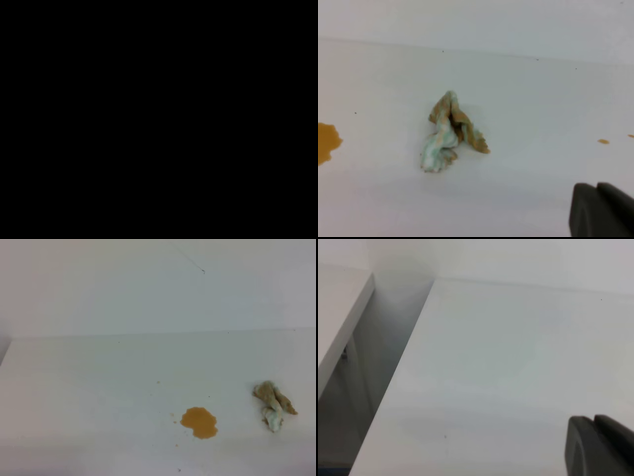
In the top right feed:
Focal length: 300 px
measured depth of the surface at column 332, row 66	49 centimetres
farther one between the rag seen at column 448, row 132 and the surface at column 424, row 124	the surface at column 424, row 124
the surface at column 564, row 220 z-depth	30 centimetres
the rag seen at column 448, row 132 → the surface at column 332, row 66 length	28 centimetres
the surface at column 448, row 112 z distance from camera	36 centimetres
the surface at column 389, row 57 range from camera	54 centimetres
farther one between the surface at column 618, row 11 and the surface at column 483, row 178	the surface at column 618, row 11
